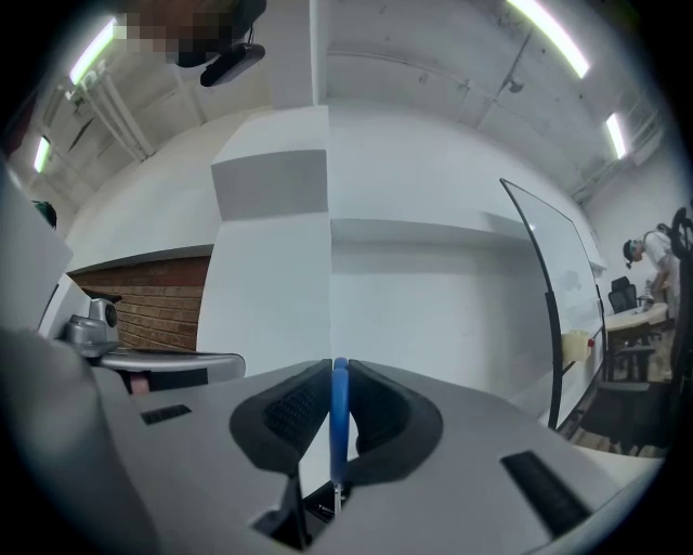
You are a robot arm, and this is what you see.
**Question:** Estimate how far point (355, 189) lies from point (417, 193) in the physical scene.
1: 54 centimeters
2: 27 centimeters
**Answer:** 2: 27 centimeters

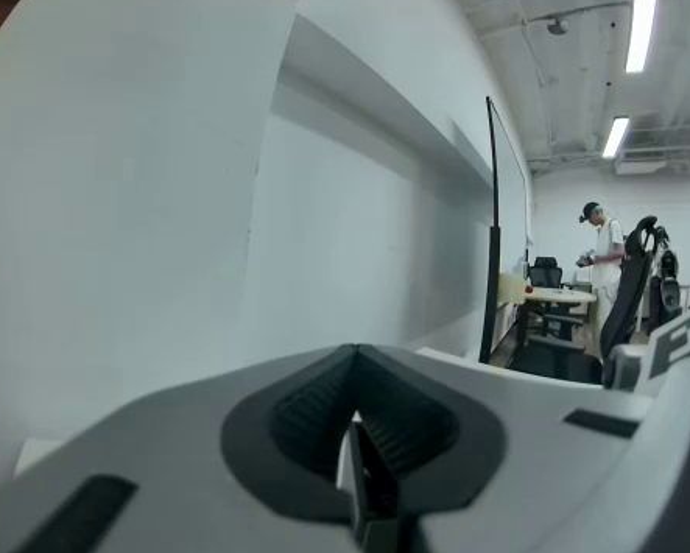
**Question:** Estimate how far point (259, 349) lies from point (517, 237) in the physical scene.
1: 135 centimeters
2: 194 centimeters
3: 279 centimeters
4: 94 centimeters
**Answer:** 1: 135 centimeters

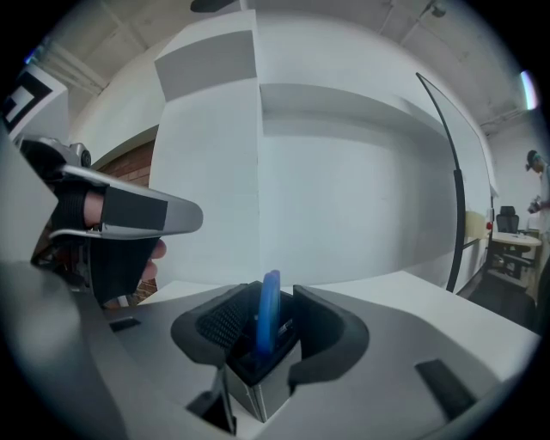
**Question:** Estimate how far point (236, 256) lies from the white wall near (344, 190) in the physical scene.
1: 50 centimeters
2: 10 centimeters
3: 29 centimeters
4: 18 centimeters
**Answer:** 1: 50 centimeters

